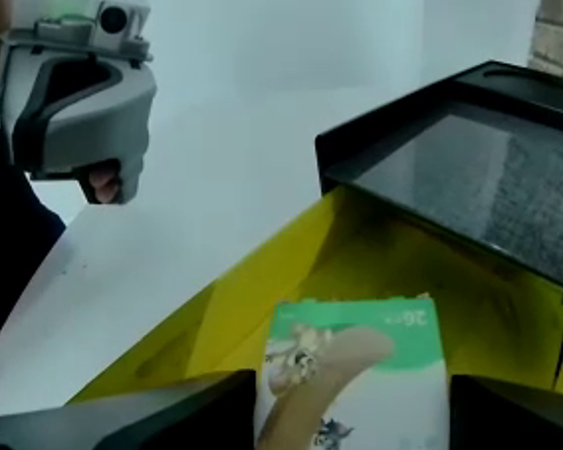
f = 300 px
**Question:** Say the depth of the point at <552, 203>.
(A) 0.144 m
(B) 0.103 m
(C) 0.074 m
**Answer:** B

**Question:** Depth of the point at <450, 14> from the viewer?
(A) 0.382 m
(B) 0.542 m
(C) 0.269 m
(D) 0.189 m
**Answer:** A

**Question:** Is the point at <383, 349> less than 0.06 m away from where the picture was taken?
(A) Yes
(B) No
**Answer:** B

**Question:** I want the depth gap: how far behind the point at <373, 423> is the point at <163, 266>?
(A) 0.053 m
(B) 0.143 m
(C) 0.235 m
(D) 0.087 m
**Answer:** B

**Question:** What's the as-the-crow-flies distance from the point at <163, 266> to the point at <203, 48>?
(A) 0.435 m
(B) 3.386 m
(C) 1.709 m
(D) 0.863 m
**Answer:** A

